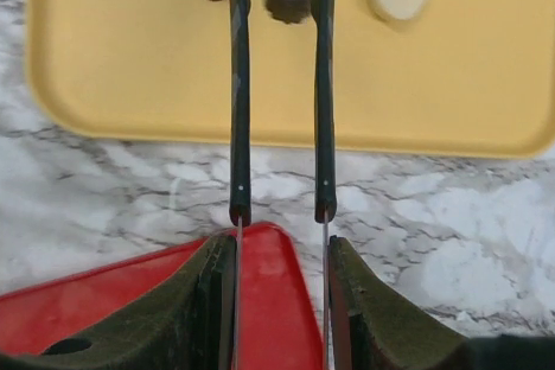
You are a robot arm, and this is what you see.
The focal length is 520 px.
Question: Is the yellow tray located at x=453, y=84 closer to the left or right edge of the photo?
Answer: Right.

Question: Facing the same way as the lens, would the yellow tray located at x=453, y=84 be off to your left or right?
Answer: Right.

